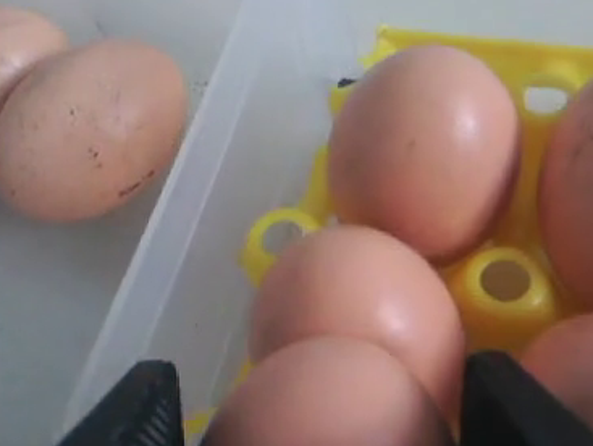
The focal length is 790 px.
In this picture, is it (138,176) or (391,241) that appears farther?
(138,176)

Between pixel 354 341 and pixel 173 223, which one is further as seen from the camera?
pixel 173 223

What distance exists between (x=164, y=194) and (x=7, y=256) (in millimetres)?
108

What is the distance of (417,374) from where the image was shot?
0.411 ft

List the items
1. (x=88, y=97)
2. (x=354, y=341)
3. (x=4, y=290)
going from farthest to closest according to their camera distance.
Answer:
(x=4, y=290)
(x=88, y=97)
(x=354, y=341)

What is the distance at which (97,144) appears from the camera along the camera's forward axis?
20.1 cm

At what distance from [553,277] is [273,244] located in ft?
0.184

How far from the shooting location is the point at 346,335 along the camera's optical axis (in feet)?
0.412

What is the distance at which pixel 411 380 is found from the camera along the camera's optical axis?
112 mm

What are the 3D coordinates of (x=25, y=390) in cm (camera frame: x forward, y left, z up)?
(22.1, 7.4, -4.5)

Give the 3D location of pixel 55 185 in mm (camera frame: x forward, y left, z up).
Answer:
(203, 61, 10)

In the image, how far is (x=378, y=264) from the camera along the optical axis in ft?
0.434

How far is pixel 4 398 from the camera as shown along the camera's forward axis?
0.221 m

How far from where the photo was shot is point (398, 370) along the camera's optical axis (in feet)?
0.365

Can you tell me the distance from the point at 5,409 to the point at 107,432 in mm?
139

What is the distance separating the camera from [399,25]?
0.261m

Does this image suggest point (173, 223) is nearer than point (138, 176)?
Yes

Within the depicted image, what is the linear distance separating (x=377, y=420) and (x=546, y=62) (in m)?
0.107

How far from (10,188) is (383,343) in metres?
0.121

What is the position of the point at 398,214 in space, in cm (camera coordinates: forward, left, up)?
(15.0, -1.9, 0.2)

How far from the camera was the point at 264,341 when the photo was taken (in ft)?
0.446

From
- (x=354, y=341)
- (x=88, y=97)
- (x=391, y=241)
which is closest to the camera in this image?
(x=354, y=341)

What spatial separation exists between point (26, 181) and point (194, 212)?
60 mm
